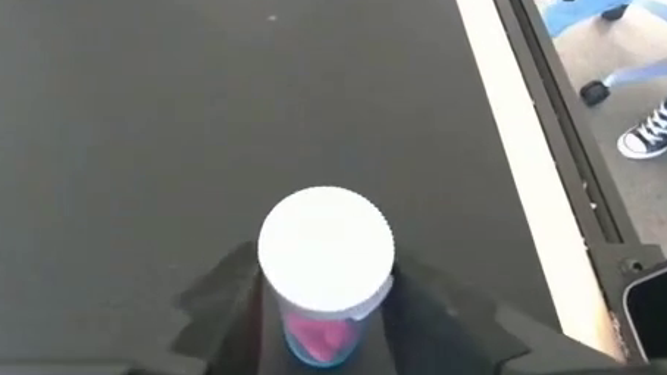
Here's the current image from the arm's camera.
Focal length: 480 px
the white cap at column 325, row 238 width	2.6 centimetres
